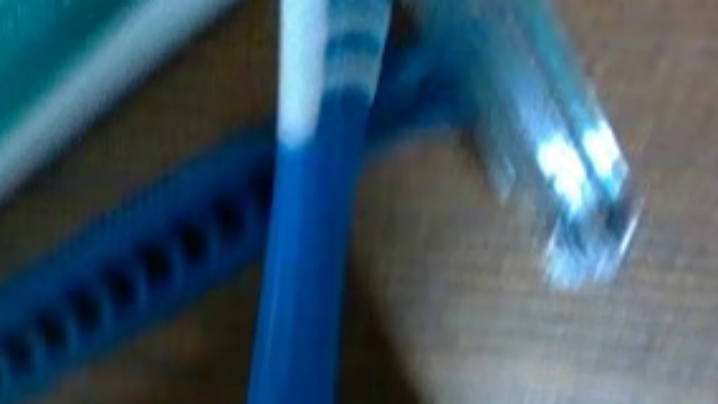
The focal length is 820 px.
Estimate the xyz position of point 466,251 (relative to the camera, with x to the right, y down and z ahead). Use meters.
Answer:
(0.012, 0.006, 0.097)

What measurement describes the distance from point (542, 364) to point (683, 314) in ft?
0.055

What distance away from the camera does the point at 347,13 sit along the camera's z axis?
2.95 inches

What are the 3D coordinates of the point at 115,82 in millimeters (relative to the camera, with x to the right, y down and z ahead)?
(-25, -12, 81)

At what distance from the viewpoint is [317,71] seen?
7.5cm

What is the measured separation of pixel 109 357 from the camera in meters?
0.093

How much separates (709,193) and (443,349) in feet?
0.111

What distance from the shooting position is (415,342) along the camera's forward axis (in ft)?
0.320

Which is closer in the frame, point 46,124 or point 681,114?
point 46,124

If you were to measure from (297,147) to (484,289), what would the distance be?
0.033m

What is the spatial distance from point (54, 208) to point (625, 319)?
0.067 metres

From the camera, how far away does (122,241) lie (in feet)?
0.281

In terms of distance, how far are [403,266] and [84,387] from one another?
0.040 meters

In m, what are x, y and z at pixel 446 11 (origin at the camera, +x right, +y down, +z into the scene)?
(0.007, -0.017, 0.079)

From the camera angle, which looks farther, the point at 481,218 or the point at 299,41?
the point at 481,218

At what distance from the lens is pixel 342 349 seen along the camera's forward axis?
0.313 feet

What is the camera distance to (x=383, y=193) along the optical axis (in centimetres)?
9.5

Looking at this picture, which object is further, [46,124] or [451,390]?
[451,390]

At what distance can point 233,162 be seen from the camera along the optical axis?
0.088 m

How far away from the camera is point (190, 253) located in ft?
0.290
